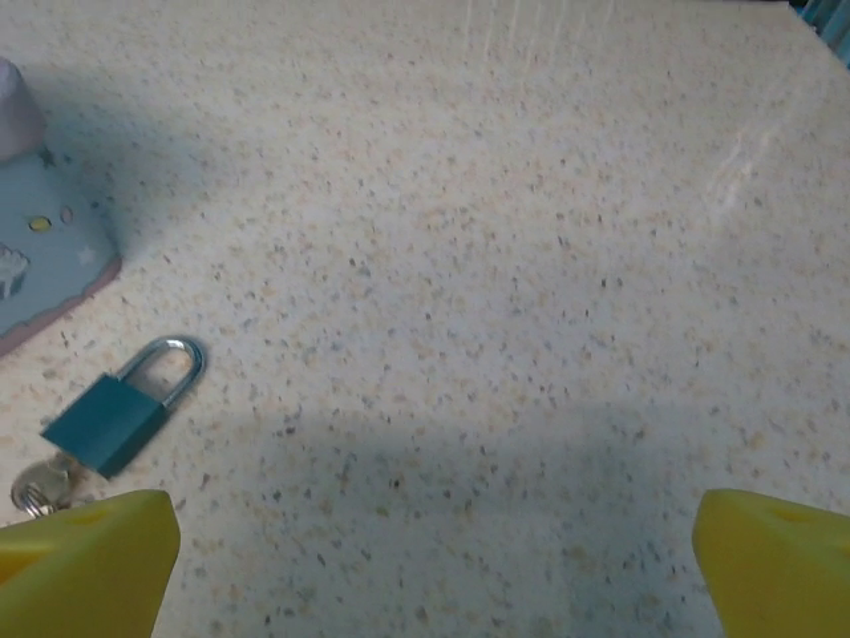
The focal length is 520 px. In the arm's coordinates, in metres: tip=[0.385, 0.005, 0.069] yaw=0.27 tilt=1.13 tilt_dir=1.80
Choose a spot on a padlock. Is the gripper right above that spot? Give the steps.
Padlock: pixel (113, 416)
Where the gripper would land: (417, 587)
Error right in the image ≈ -0.091 m
Error up in the image ≈ 0.043 m
Image right, in the arm's axes = (cos(yaw), sin(yaw)) = (cos(0.27), sin(0.27)) = (0.964, 0.267)
Image up, in the arm's axes = (-sin(yaw), cos(yaw)) = (-0.267, 0.964)
Move = error right * image right + error up * image up = -0.091 * (0.964, 0.267) + 0.043 * (-0.267, 0.964) = (-0.099, 0.017) m
Target = tip + move = (0.385, 0.005) + (-0.099, 0.017) = (0.286, 0.022) m
Distance to move = sqrt((-0.099)^2 + 0.017^2) = 0.100 m
Lined up (within 0.02 m)? 0.100 >= 0.02, so no
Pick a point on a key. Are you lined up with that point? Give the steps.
Key: pixel (39, 488)
Where the gripper would land: (417, 587)
Error right in the image ≈ -0.109 m
Error up in the image ≈ 0.024 m
Image right, in the arm's axes = (cos(yaw), sin(yaw)) = (cos(0.27), sin(0.27)) = (0.964, 0.267)
Image up, in the arm's axes = (-sin(yaw), cos(yaw)) = (-0.267, 0.964)
Move = error right * image right + error up * image up = -0.109 * (0.964, 0.267) + 0.024 * (-0.267, 0.964) = (-0.111, -0.006) m
Target = tip + move = (0.385, 0.005) + (-0.111, -0.006) = (0.274, -0.001) m
Distance to move = sqrt((-0.111)^2 + (-0.006)^2) = 0.111 m
Lined up (within 0.02 m)? 0.111 >= 0.02, so no
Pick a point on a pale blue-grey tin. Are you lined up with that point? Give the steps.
Pale blue-grey tin: pixel (40, 254)
Where the gripper would land: (417, 587)
Error right in the image ≈ -0.123 m
Error up in the image ≈ 0.089 m
Image right, in the arm's axes = (cos(yaw), sin(yaw)) = (cos(0.27), sin(0.27)) = (0.964, 0.267)
Image up, in the arm's axes = (-sin(yaw), cos(yaw)) = (-0.267, 0.964)
Move = error right * image right + error up * image up = -0.123 * (0.964, 0.267) + 0.089 * (-0.267, 0.964) = (-0.142, 0.053) m
Target = tip + move = (0.385, 0.005) + (-0.142, 0.053) = (0.243, 0.058) m
Distance to move = sqrt((-0.142)^2 + 0.053^2) = 0.152 m
Lined up (within 0.02 m)? 0.152 >= 0.02, so no
